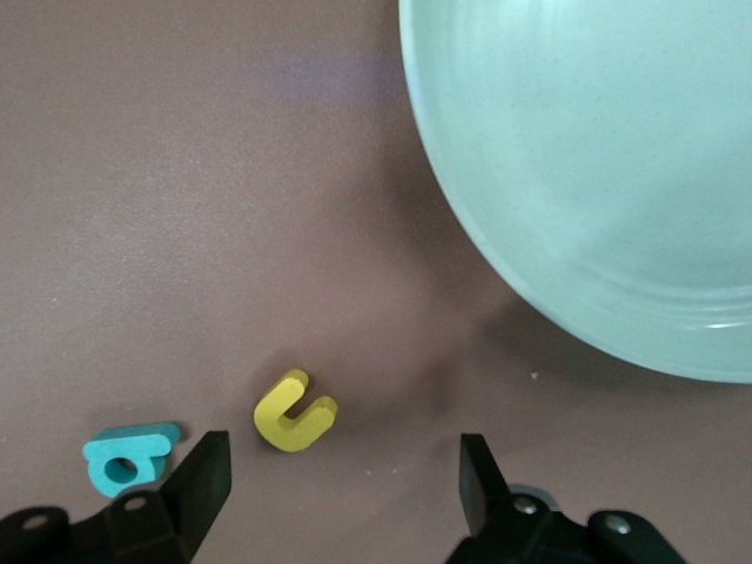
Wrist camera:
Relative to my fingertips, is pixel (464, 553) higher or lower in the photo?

lower

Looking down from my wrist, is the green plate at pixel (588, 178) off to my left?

no

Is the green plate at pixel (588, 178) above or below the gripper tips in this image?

above

